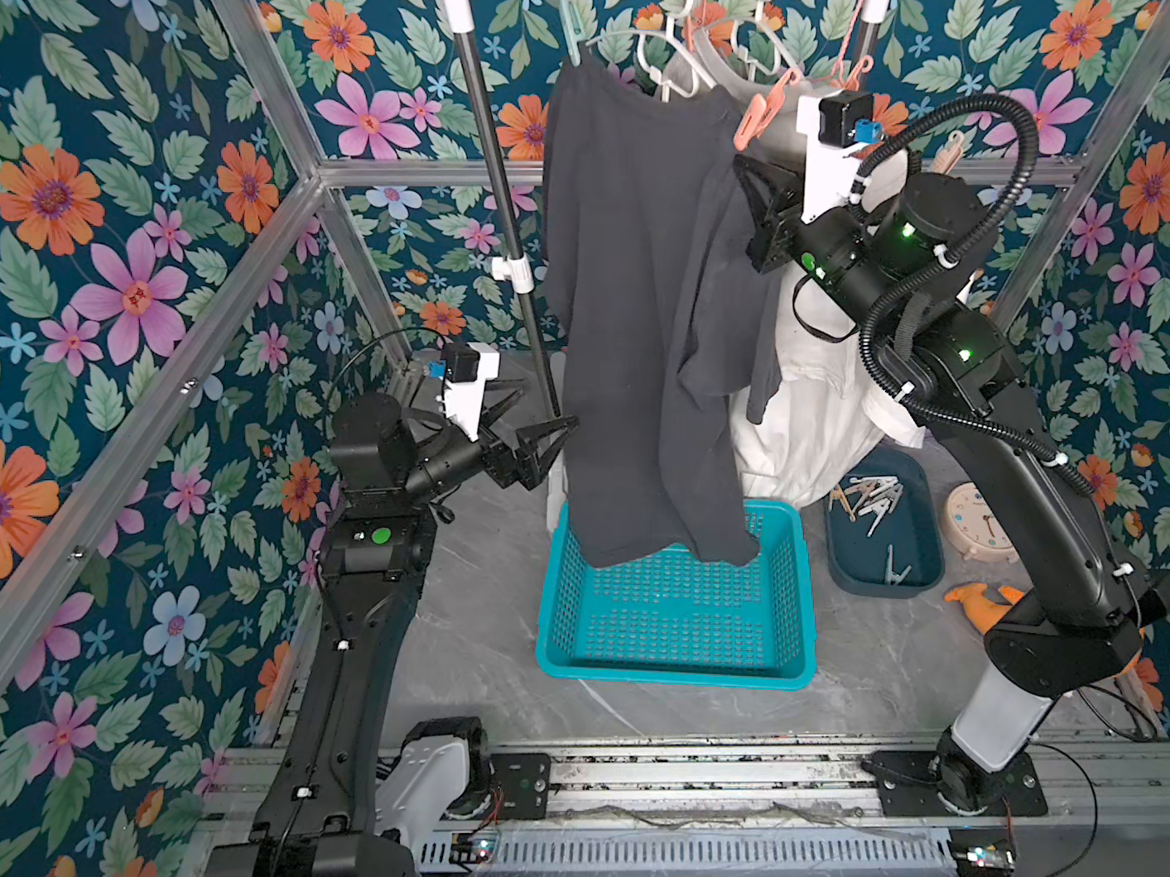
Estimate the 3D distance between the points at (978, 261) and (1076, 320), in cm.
77.7
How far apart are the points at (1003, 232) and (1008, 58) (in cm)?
30.2
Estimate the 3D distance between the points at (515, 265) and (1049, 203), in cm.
87.9
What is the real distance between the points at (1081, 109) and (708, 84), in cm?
69.9
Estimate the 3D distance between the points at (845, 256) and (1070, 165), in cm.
70.9
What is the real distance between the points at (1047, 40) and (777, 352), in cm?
58.5
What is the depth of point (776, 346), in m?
0.71
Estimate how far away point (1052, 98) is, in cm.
88.2
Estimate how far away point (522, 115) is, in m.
0.89
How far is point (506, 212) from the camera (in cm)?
71.4
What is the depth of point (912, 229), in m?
0.39
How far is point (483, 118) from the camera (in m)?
0.63
